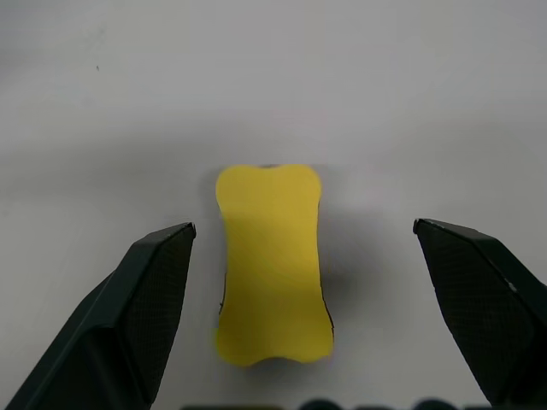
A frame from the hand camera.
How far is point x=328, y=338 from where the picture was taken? ~104 millimetres
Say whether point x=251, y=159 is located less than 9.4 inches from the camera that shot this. yes
